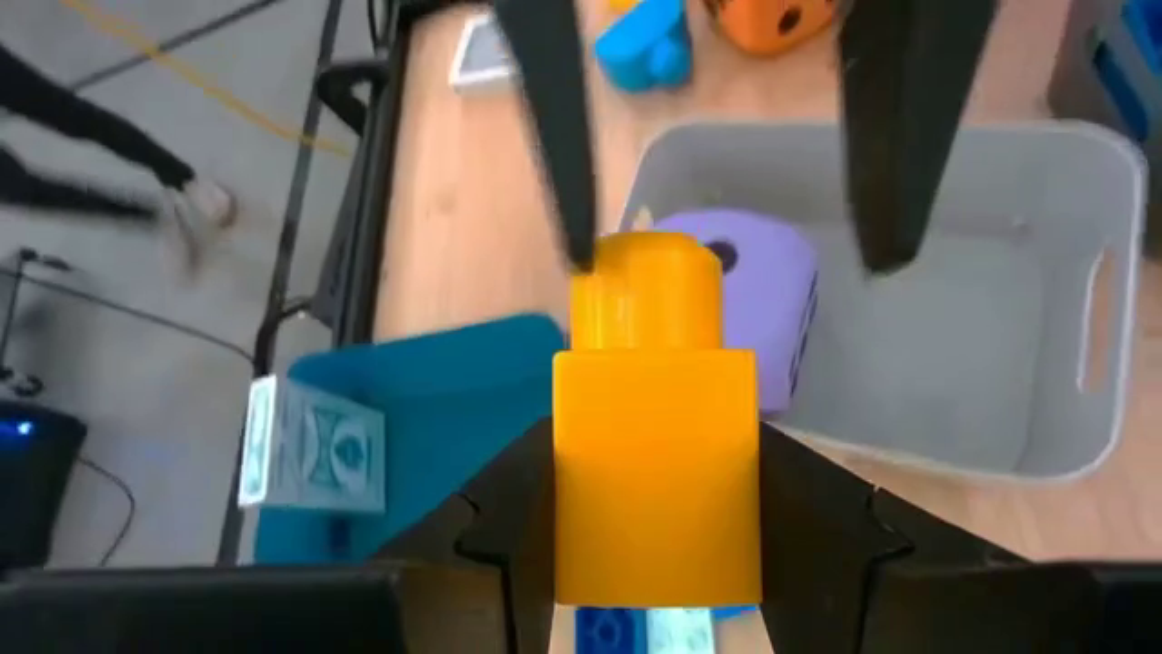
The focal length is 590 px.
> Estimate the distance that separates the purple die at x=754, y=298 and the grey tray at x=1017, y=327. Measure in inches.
5 inches
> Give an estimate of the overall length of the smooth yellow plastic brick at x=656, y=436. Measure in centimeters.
6 centimeters
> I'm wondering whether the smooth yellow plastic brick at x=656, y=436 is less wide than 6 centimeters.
Yes
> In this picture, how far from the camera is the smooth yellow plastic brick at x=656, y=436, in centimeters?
9 centimeters
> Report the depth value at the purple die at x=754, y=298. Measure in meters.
0.24 meters
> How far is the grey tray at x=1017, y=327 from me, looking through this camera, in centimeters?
27 centimeters
